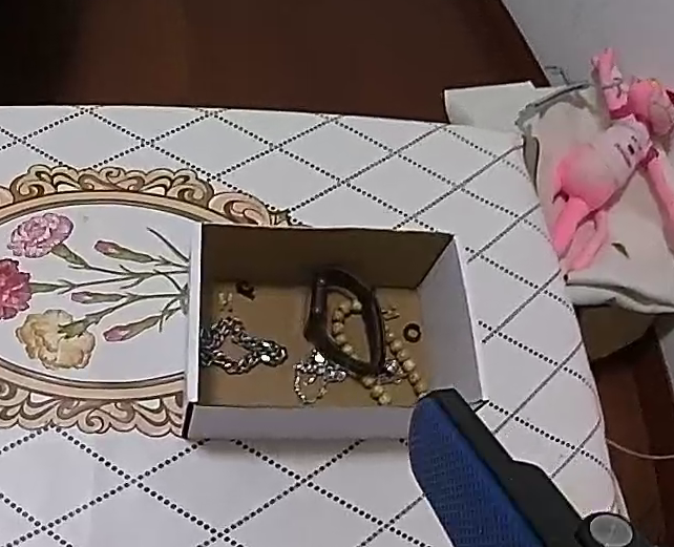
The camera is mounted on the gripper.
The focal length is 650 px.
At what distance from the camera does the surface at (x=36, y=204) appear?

43.5cm.

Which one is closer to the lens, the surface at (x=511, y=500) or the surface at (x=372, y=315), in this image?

The surface at (x=511, y=500).

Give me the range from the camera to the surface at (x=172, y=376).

40.2cm.

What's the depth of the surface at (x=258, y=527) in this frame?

37.0cm.

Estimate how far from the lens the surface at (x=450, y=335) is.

42.6cm.

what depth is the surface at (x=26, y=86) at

103.8cm.

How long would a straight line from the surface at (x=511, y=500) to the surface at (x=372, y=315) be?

34.6cm.

